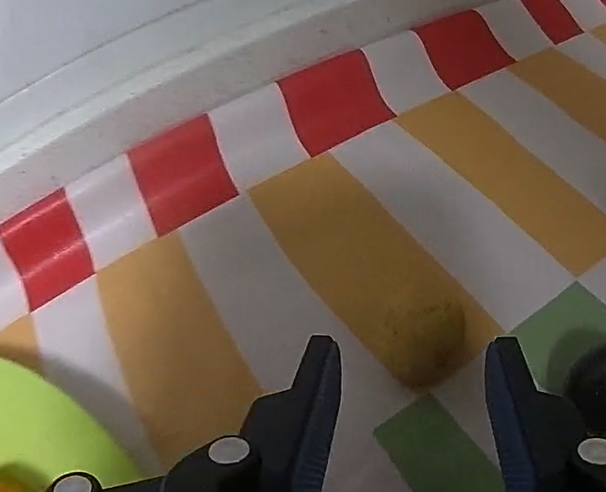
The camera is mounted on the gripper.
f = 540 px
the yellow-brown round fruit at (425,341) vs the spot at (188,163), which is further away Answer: the spot at (188,163)
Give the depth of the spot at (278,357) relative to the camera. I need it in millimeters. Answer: 164 mm
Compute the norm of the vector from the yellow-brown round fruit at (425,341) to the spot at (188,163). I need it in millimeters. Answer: 121 mm
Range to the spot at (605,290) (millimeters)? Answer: 155 mm
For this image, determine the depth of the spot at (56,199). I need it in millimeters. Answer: 199 mm
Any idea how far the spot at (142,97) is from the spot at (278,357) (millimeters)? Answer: 113 mm
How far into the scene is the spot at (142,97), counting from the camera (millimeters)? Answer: 200 mm
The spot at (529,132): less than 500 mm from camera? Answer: yes
